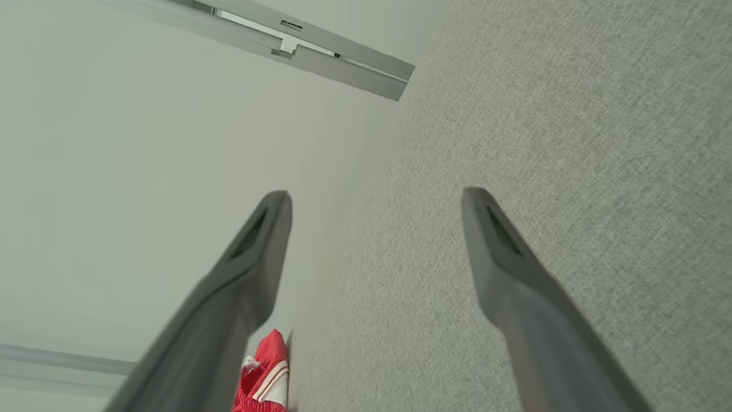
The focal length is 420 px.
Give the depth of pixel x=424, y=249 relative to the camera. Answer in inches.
11.8
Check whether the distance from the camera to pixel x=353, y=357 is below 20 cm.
No
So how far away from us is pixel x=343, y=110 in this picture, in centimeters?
78.3
